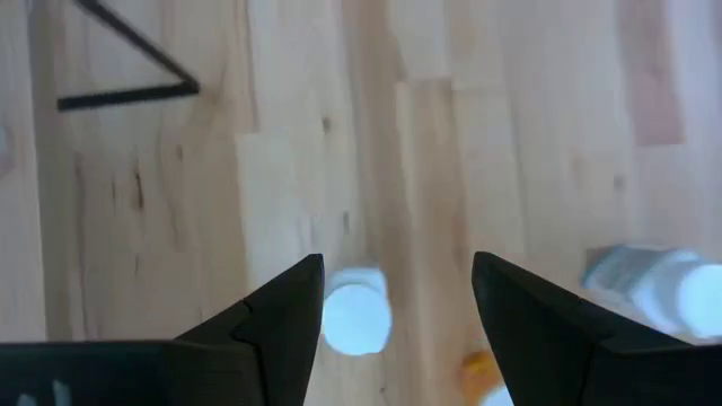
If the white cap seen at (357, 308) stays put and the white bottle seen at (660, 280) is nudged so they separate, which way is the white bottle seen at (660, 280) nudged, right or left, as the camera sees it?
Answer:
right
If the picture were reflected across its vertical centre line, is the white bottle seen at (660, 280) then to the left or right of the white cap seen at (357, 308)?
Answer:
left
